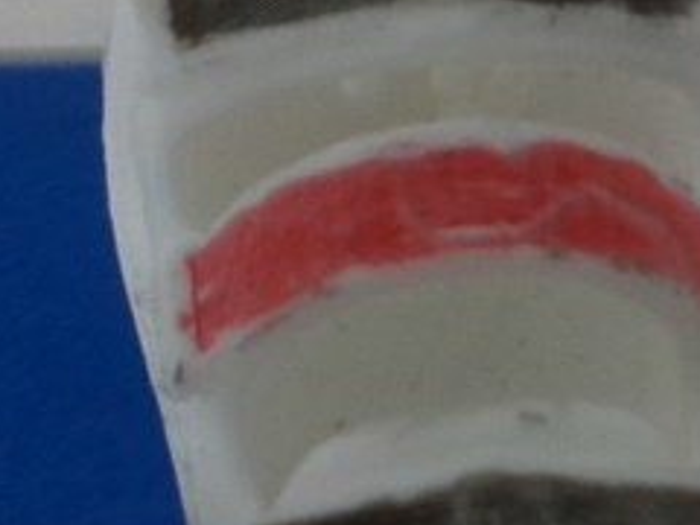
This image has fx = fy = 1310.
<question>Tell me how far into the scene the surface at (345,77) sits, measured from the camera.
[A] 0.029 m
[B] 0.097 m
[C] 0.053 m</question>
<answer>[B] 0.097 m</answer>
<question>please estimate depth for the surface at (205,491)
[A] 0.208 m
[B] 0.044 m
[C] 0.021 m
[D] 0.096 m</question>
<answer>[D] 0.096 m</answer>
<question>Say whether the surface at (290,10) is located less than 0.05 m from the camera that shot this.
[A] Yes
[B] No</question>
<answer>[B] No</answer>
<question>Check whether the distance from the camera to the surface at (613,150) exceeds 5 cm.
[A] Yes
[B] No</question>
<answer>[A] Yes</answer>
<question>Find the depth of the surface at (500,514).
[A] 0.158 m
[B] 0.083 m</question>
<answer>[B] 0.083 m</answer>
